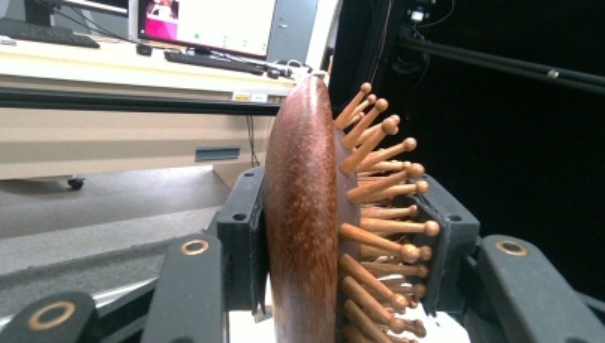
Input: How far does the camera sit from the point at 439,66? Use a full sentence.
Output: The camera is separated from the point at 439,66 by 4.2 ft.
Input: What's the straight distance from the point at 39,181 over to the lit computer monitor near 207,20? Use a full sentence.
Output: The 3D distance between the point at 39,181 and the lit computer monitor near 207,20 comes to 3.8 ft.
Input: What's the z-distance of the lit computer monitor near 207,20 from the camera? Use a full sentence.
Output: The camera is separated from the lit computer monitor near 207,20 by 4.9 ft.
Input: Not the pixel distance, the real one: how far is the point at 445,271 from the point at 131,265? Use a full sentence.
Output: A straight line from the point at 445,271 to the point at 131,265 would be 4.6 ft long.
